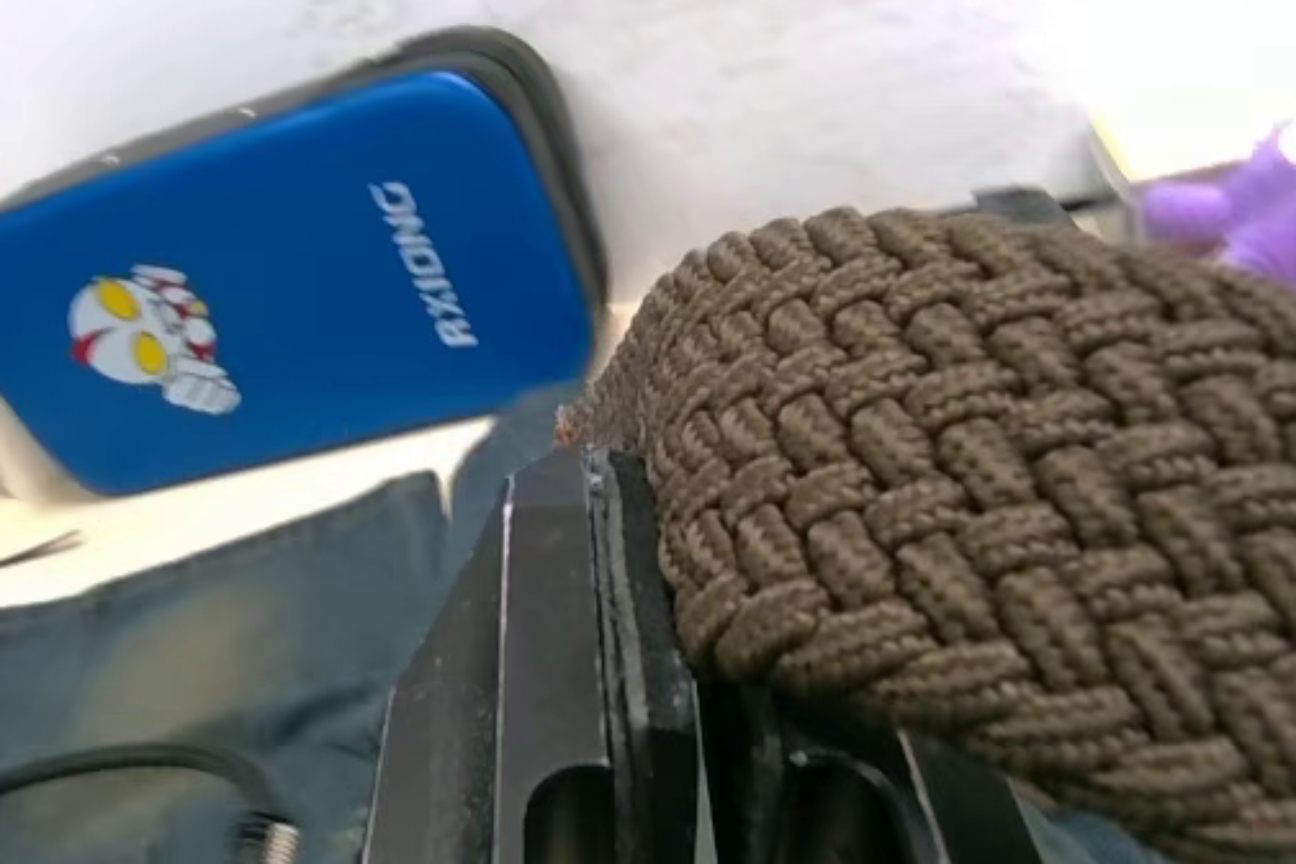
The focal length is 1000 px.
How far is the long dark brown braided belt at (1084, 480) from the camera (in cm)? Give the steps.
True size ~ 3.2 cm
Opposite edges: (968, 749), (1179, 263)
Size in pixels = sqrt((1179 - 968)**2 + (749 - 263)**2) = 530 px
Distance = focal length * true size / size in pixels = 1000 * 3.2 / 530 = 6.0 cm
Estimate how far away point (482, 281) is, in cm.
57.0
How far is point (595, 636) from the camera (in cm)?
6.4
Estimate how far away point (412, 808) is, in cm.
5.9
